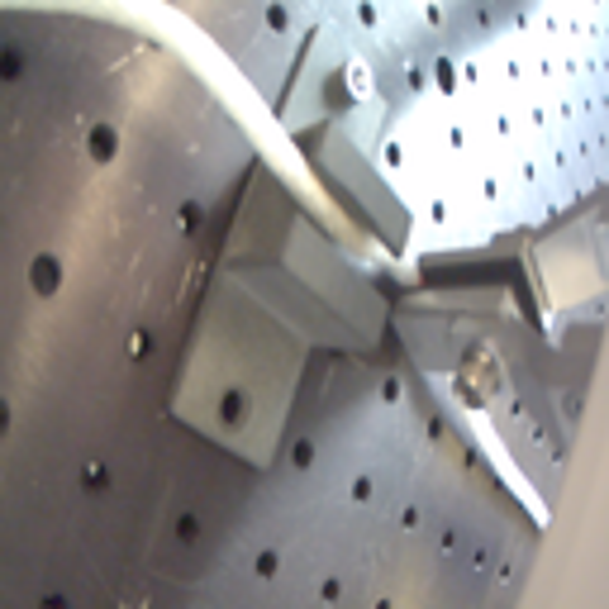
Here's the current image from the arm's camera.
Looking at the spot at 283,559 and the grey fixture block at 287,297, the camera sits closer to the grey fixture block at 287,297.
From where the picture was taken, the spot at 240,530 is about 0.122m away.
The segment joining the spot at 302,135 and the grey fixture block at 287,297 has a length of 0.028m.
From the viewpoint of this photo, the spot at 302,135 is 0.110m away.
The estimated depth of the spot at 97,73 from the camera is 0.099m.
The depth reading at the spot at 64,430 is 0.096m.
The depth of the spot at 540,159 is 0.218m.
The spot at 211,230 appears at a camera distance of 0.117m.
